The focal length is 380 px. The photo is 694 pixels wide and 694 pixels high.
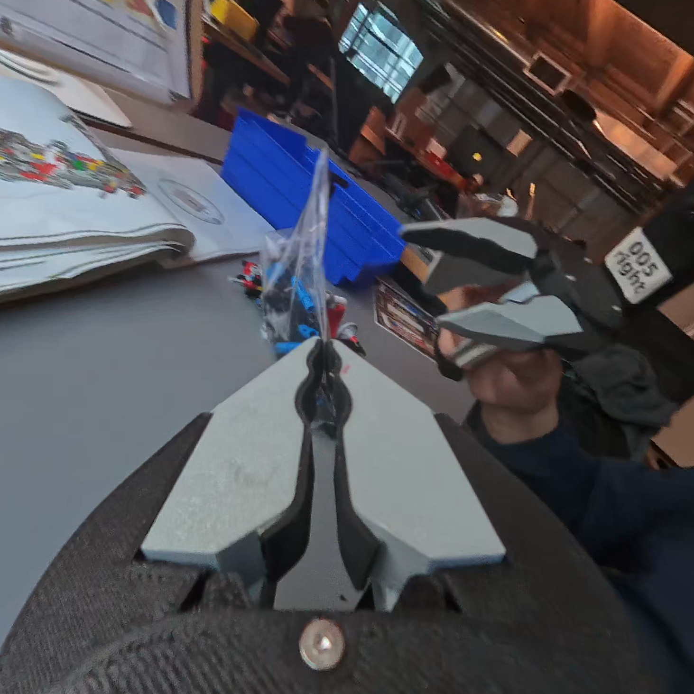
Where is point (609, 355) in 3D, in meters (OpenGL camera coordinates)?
(0.775, -0.034, -1.194)

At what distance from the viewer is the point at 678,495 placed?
0.357 m

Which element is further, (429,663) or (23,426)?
(23,426)

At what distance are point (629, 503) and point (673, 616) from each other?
135 millimetres

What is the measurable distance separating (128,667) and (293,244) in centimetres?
14.1

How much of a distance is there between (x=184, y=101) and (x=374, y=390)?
625mm

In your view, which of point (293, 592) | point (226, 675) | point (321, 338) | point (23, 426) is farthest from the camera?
point (293, 592)

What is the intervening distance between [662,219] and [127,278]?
381mm

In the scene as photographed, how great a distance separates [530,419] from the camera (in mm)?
331

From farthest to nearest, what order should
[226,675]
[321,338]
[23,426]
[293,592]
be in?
[293,592], [23,426], [321,338], [226,675]

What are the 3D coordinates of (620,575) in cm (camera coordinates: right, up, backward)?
(22.3, -19.0, -31.4)

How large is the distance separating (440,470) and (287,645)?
1.76 inches

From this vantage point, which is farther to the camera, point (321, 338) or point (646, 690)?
point (321, 338)

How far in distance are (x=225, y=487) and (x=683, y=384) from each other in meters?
1.699

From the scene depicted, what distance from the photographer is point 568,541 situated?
6.7 cm

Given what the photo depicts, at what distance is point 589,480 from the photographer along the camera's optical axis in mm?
389

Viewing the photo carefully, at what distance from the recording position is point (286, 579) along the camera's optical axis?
219 mm

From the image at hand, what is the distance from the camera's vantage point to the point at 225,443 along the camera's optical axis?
3.30 inches

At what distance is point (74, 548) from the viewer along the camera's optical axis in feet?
0.195

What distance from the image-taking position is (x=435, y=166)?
16.962 feet

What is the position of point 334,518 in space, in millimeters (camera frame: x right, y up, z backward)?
(-12, -130, -277)

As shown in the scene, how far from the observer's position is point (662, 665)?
24.0cm
